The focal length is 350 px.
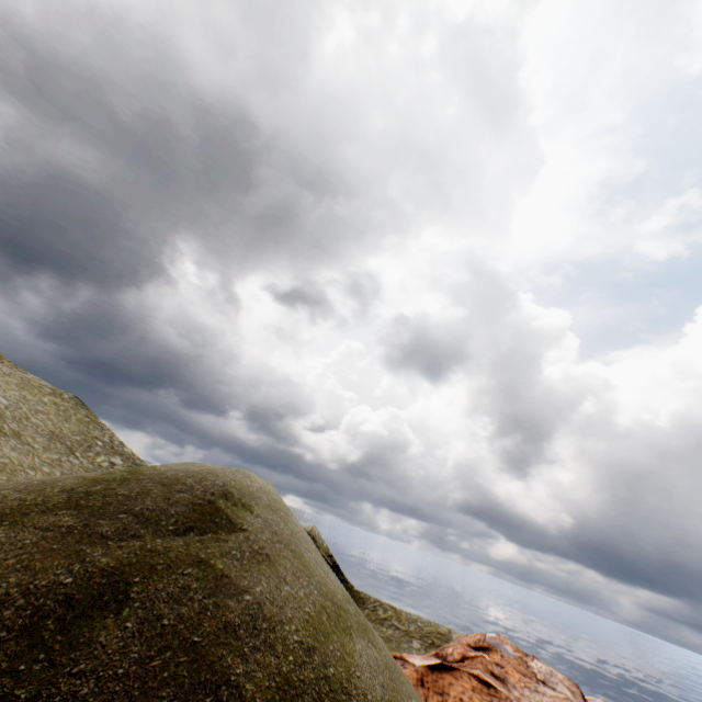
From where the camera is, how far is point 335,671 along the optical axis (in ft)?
18.7

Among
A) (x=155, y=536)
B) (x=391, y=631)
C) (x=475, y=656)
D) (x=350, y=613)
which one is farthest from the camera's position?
(x=391, y=631)

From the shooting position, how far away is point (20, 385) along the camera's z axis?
3231 cm

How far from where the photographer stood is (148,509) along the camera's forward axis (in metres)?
7.08

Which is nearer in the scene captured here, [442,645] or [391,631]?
[442,645]

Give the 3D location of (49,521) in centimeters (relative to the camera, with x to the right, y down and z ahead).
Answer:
(-554, 314, 646)

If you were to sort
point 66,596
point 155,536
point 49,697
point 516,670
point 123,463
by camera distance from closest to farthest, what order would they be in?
point 49,697 < point 66,596 < point 155,536 < point 516,670 < point 123,463

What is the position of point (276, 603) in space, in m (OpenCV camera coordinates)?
(-1.28, 4.37, 6.07)

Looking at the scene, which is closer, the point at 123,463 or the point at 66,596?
the point at 66,596

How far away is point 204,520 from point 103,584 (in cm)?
208

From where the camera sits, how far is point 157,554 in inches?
239

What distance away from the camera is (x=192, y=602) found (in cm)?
540

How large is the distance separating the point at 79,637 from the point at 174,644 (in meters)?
1.18

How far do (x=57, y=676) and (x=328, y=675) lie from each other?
3.64 metres

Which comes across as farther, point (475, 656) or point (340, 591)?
point (475, 656)

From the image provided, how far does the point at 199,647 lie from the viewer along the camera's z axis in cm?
481

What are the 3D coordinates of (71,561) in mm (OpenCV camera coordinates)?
(-4436, 3338, 5578)

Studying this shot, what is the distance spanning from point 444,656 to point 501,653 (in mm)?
6621

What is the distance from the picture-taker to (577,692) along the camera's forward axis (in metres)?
23.8

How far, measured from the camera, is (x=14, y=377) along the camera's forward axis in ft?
108

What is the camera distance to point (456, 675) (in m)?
13.5

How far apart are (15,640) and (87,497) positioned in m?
3.27

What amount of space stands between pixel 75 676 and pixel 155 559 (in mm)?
1813
